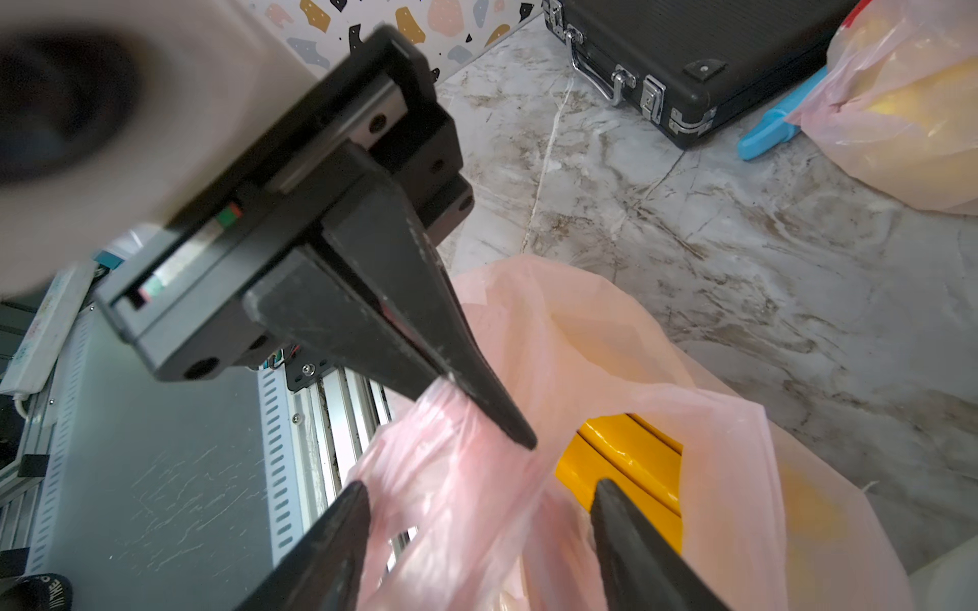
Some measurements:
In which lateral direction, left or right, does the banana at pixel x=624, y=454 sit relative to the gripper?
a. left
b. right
b.
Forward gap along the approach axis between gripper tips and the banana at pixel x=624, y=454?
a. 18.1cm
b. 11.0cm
b.
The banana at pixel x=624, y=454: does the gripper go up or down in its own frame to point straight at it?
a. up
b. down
b.
